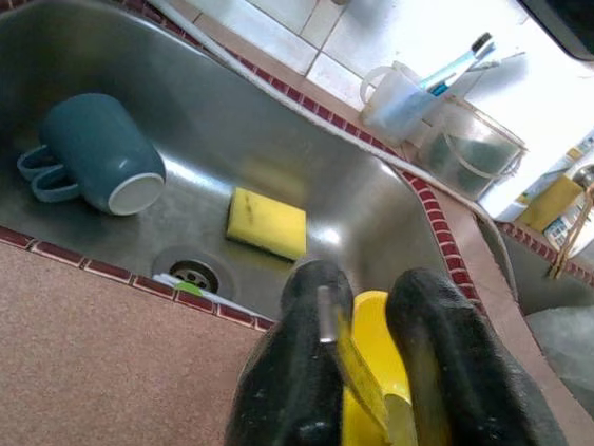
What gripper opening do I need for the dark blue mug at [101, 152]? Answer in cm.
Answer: 10.5 centimetres
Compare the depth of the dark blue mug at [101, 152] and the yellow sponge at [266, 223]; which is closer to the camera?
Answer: the dark blue mug
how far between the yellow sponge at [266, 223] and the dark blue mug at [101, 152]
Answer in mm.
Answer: 189 millimetres
